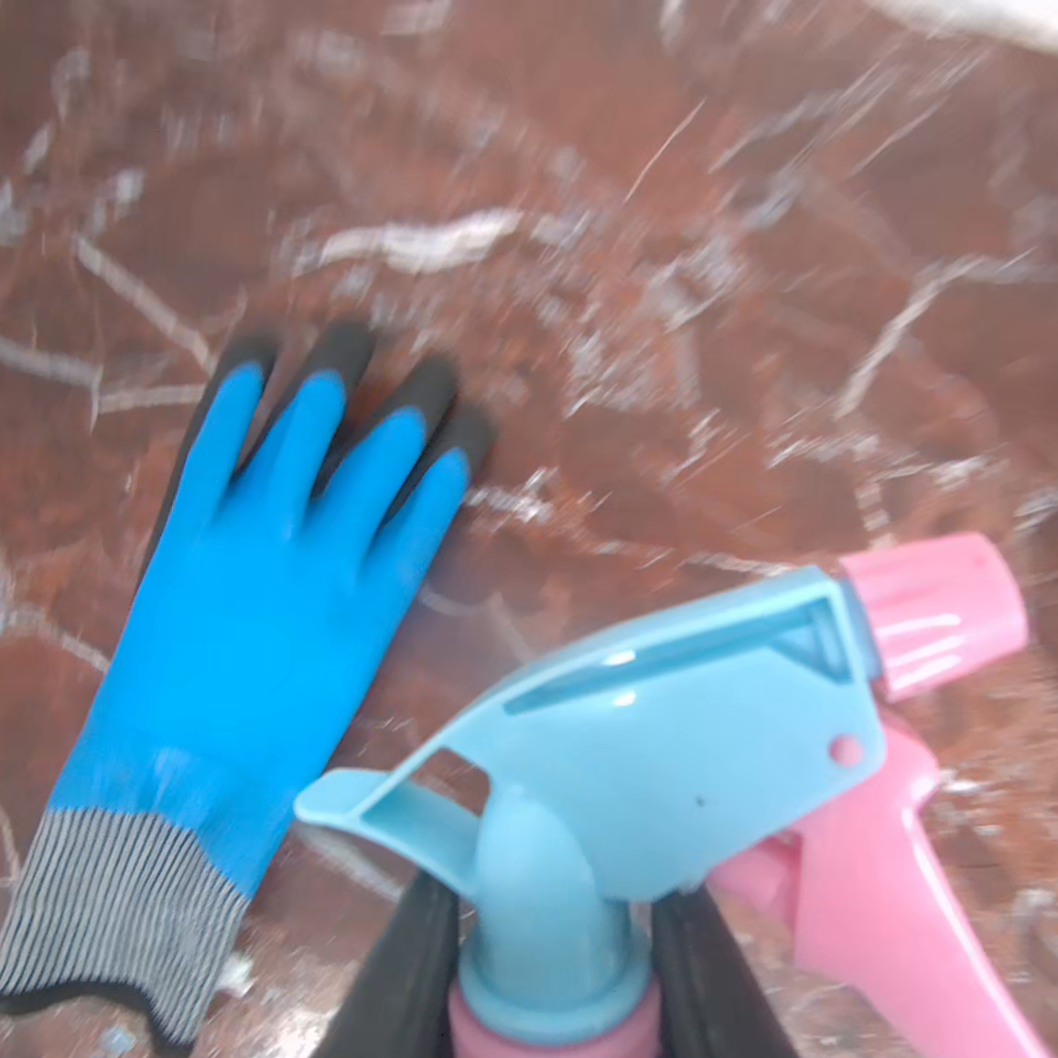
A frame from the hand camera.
Scanning sideways across the image, starting from which edge, right or left, would the blue glove located at (294, 551) turn up sooner?
left
If I'm facing the camera, should I look to my right or left of the blue glove located at (294, 551) to find the pink nozzle located at (940, 597)?
left
Which side of centre, left or right, is the only one the pink nozzle located at (940, 597) is present in?
right
If the pink nozzle located at (940, 597) were perfectly sharp in this shot, would any blur on the blue glove located at (294, 551) come from it being behind the focus or in front of the focus?
behind the focus
